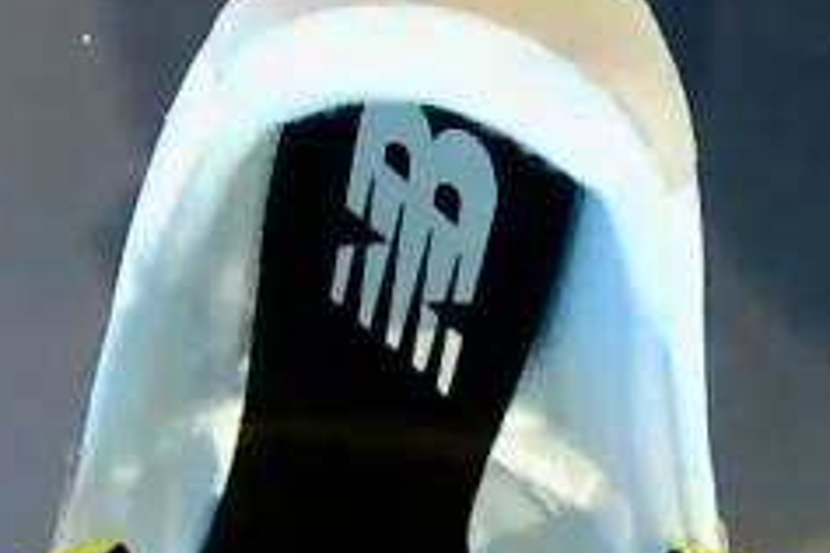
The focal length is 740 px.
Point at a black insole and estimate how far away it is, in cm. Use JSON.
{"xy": [418, 232], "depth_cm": 14.2}
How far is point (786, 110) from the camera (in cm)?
17.3
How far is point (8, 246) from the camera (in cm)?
19.3
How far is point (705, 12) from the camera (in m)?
0.168
